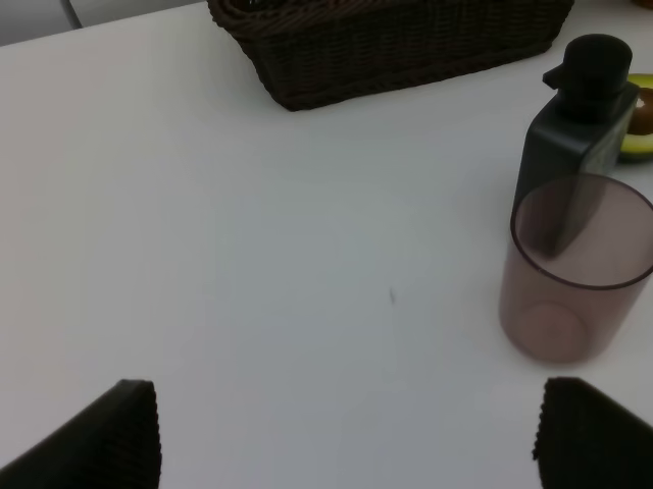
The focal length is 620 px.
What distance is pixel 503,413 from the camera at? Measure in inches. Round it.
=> 14 inches.
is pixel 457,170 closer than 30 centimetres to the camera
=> nope
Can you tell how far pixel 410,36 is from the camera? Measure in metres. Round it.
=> 0.47 metres.
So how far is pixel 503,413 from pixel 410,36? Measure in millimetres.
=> I get 283 millimetres.
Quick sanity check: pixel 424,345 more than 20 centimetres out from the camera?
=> yep
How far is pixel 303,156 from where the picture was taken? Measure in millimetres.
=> Depth: 475 millimetres.
